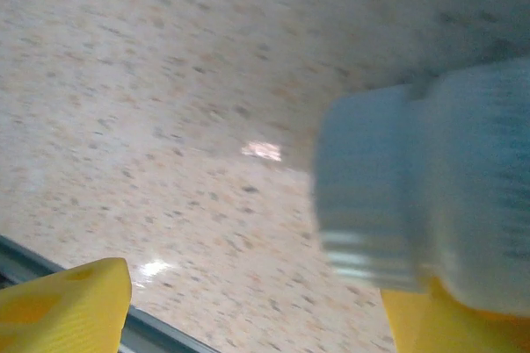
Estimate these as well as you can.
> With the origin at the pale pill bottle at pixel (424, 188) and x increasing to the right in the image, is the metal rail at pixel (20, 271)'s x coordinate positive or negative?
negative
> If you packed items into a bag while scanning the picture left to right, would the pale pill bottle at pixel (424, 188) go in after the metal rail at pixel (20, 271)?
yes
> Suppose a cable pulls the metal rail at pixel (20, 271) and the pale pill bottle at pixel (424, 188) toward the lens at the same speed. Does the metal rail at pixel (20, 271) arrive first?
no
